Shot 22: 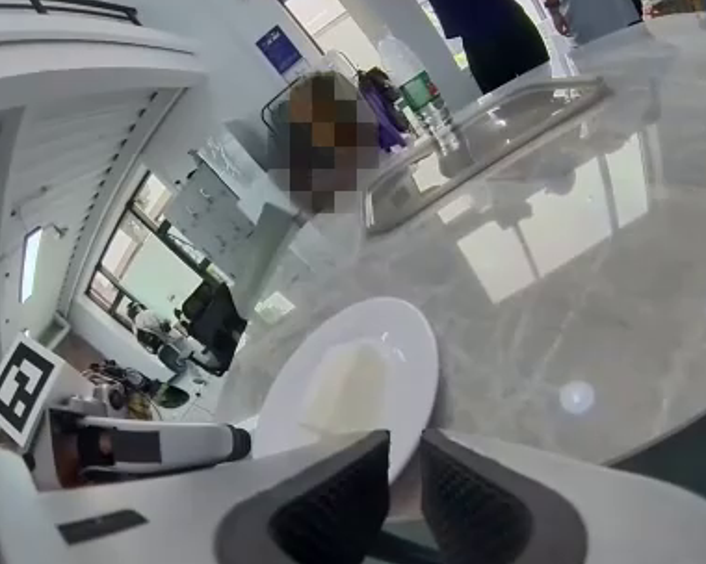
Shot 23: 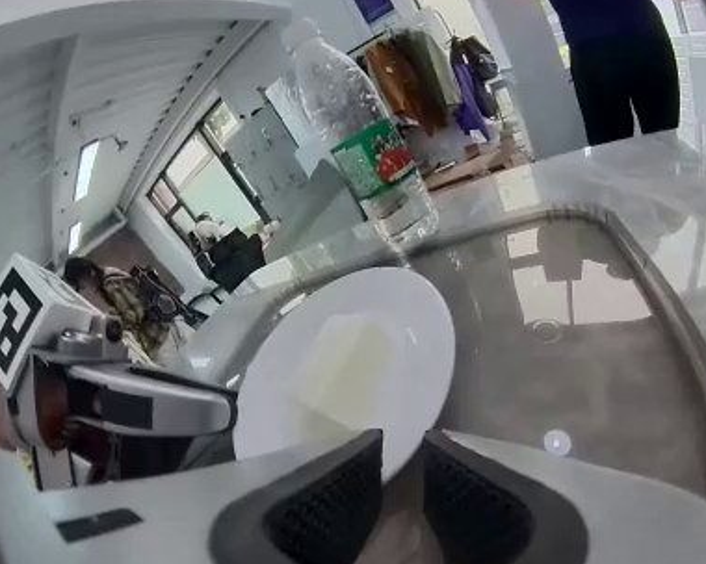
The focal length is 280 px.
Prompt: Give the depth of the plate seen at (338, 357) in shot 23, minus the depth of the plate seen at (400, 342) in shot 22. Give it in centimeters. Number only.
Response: 3

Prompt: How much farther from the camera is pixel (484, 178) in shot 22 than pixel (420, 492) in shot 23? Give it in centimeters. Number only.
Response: 15

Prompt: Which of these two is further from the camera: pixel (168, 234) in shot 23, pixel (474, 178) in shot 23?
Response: pixel (168, 234) in shot 23

